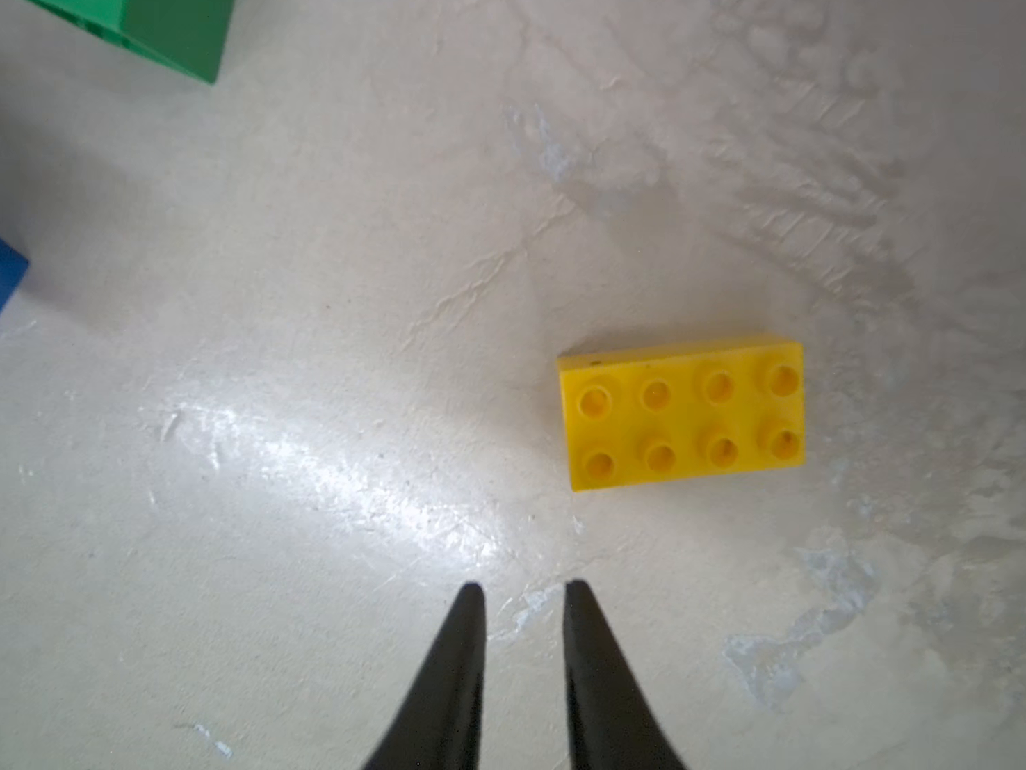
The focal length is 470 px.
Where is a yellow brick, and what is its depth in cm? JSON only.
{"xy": [673, 412], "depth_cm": 12.5}
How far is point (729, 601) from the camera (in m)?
0.16
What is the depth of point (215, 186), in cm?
13.4
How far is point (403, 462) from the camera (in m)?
0.15
